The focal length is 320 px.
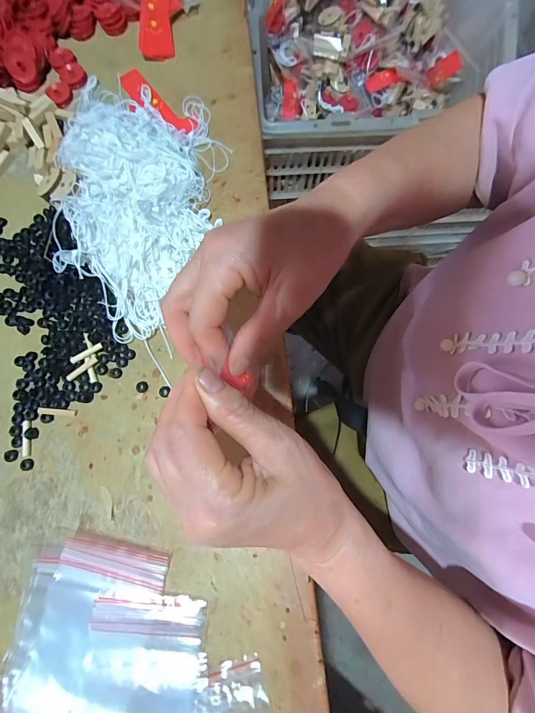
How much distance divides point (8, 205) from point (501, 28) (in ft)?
2.158

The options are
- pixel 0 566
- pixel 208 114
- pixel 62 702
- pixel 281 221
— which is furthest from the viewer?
pixel 208 114

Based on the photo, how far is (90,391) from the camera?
288mm

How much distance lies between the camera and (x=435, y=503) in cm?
24.9

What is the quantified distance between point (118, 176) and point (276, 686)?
0.443 meters

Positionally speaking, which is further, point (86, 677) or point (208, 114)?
point (208, 114)

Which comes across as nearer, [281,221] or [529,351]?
[281,221]

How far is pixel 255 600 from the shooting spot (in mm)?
251

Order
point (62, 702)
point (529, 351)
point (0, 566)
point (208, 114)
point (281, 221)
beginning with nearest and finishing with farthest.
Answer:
point (281, 221), point (529, 351), point (62, 702), point (0, 566), point (208, 114)

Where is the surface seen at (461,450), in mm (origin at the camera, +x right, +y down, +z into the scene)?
(140, 68, 233)

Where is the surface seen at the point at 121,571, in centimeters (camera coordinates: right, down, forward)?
(-11.4, 16.8, 25.2)

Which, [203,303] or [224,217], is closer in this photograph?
[203,303]

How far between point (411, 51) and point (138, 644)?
0.821 meters

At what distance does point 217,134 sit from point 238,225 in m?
0.237

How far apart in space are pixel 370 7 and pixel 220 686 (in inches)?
31.26

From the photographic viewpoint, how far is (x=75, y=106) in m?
0.353

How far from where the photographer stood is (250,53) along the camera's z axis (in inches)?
14.42

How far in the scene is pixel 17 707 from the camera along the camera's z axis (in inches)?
9.22

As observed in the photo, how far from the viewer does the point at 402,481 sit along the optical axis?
0.957ft

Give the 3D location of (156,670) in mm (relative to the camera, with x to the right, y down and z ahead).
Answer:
(-83, 234, 240)

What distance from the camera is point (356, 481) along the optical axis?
0.382 meters

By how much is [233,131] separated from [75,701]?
1.683 ft

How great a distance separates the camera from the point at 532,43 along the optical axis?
612 mm
